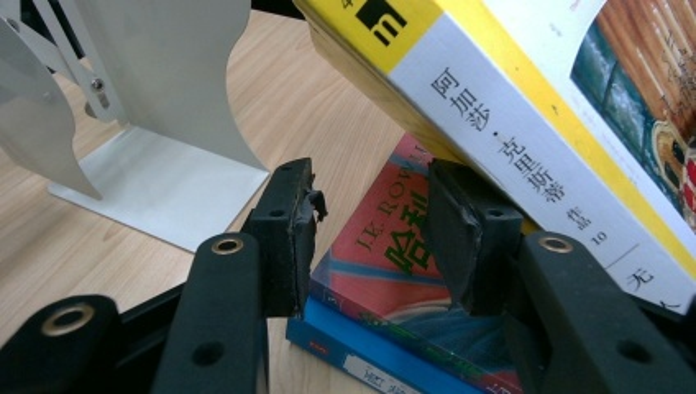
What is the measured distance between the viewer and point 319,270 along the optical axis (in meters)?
0.171

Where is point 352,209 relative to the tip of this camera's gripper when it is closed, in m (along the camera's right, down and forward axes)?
(-0.006, 0.003, 0.150)

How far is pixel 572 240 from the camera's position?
73mm

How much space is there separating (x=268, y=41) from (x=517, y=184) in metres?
0.411

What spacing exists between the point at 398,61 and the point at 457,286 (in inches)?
2.18

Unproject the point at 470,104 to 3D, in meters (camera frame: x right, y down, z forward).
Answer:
(0.026, -0.019, 0.074)

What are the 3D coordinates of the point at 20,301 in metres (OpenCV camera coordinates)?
(-0.182, 0.059, 0.197)

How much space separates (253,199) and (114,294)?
103mm

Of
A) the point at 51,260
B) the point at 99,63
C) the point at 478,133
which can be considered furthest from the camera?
the point at 99,63

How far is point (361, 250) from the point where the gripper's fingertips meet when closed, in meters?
0.071

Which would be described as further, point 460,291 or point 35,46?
point 35,46

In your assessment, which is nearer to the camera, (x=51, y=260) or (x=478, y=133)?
(x=478, y=133)

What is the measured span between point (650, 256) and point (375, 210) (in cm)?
12.6

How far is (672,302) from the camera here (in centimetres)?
9.0

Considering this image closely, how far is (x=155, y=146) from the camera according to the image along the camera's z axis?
11.23 inches

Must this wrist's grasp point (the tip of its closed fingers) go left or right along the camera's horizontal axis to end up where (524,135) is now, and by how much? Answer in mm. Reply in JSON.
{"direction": "right", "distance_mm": 28}

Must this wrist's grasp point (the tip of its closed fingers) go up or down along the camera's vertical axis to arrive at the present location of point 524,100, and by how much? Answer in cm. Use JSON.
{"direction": "up", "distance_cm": 2.7}

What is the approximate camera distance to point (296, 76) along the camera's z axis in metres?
0.378

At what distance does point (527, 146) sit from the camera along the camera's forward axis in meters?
0.078

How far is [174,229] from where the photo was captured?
0.235 metres

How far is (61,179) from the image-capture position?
221mm

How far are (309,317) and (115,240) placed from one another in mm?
145

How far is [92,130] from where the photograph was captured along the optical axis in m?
0.294

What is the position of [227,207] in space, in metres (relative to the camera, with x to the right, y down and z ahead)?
(-0.084, 0.008, 0.251)

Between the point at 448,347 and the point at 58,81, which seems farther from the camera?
the point at 58,81

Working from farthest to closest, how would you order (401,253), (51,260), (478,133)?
1. (51,260)
2. (401,253)
3. (478,133)

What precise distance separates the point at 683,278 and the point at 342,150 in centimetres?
24.2
